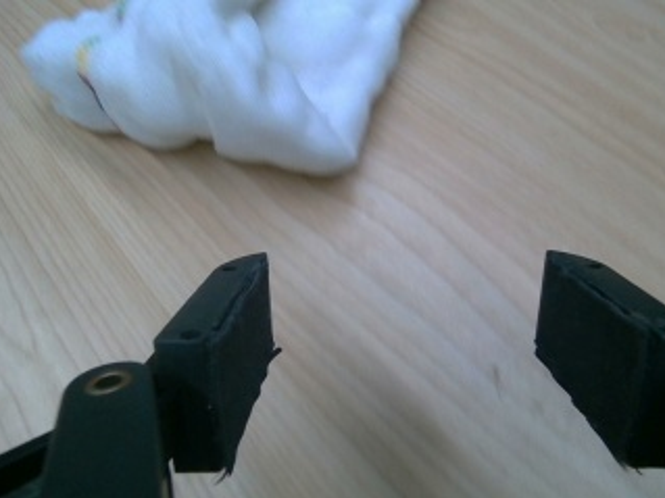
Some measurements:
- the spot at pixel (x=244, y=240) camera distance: 17 cm
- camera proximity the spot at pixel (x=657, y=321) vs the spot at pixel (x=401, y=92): the spot at pixel (x=657, y=321)
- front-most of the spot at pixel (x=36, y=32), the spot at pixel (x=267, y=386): the spot at pixel (x=267, y=386)
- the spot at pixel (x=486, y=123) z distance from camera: 20 cm
